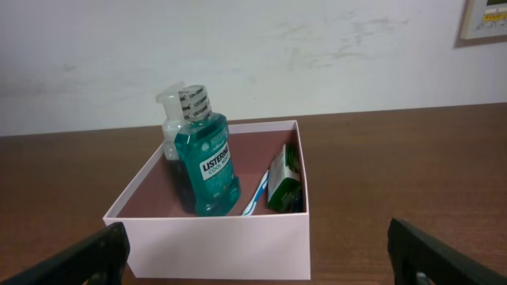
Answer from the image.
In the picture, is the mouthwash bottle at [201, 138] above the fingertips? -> yes
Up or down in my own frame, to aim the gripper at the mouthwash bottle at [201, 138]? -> down
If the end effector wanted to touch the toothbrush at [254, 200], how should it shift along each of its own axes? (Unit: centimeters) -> right 0.3, down 15.6, forward 22.6
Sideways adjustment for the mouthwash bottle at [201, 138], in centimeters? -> left 5.6
